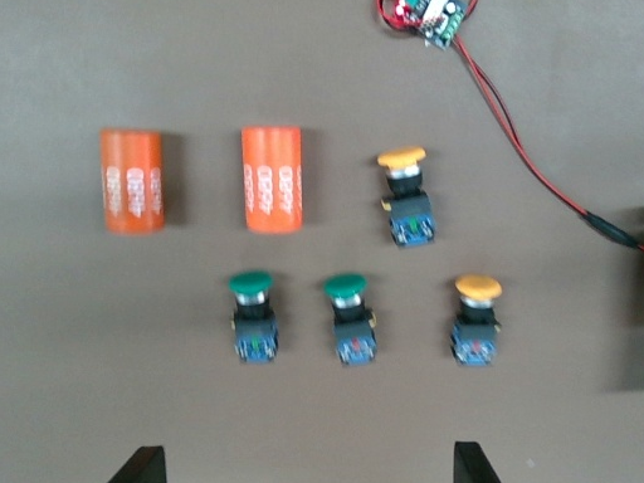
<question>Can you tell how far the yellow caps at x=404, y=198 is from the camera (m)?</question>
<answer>0.404 m, roughly.</answer>
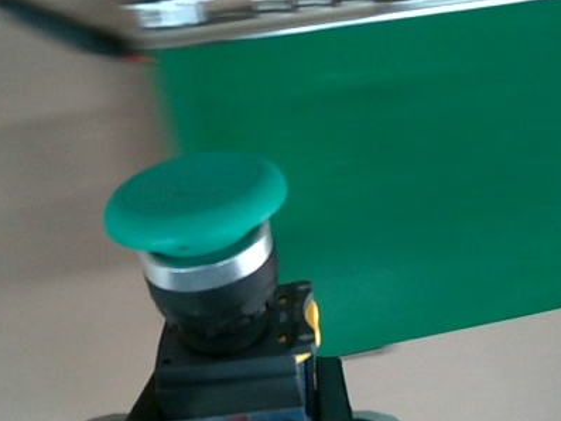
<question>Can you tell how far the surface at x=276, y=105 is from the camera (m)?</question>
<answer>0.192 m, roughly.</answer>
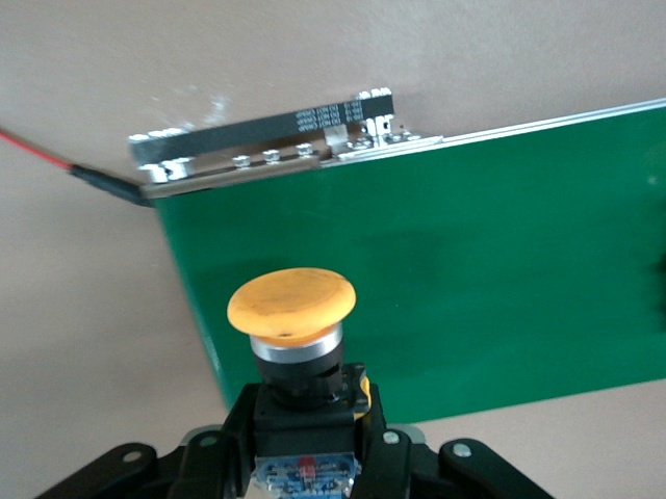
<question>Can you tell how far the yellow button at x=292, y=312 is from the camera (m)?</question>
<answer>0.116 m, roughly.</answer>
